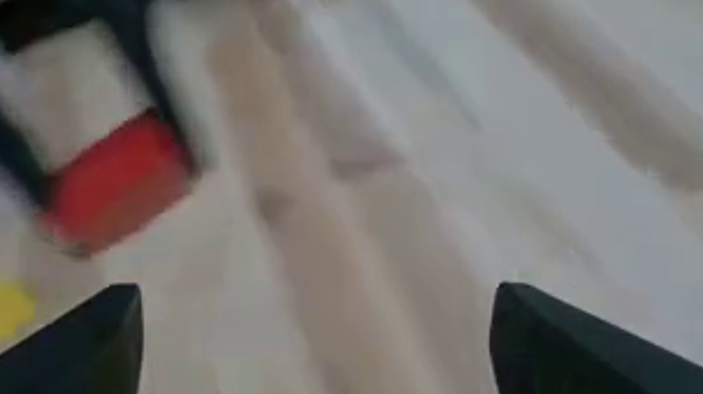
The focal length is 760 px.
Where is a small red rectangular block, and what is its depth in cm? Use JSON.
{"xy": [128, 177], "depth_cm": 16.9}
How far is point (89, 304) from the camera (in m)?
0.098
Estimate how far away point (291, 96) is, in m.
0.468
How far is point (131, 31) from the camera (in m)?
0.190
